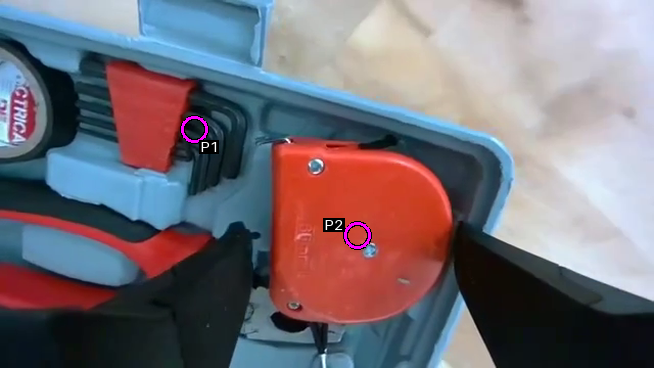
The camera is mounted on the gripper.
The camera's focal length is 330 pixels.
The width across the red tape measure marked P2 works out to 5.4 cm.
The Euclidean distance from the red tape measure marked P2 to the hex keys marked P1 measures 6.3 cm.
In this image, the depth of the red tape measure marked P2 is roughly 9.8 cm.
